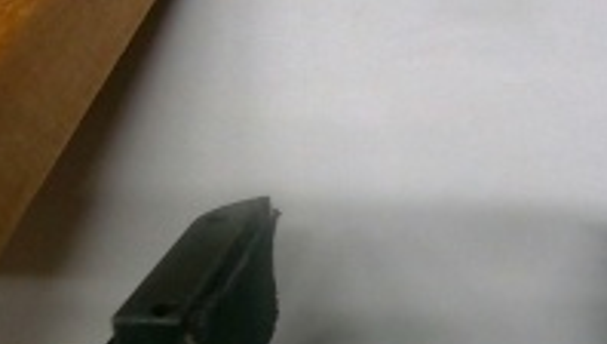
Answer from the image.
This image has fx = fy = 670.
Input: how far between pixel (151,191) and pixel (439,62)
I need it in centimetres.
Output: 6.5 cm
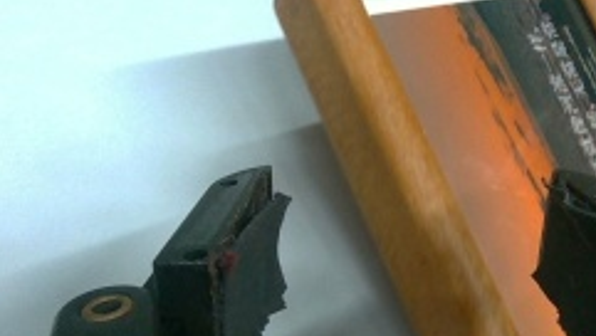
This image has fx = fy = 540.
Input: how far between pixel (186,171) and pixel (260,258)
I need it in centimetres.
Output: 7.7 cm
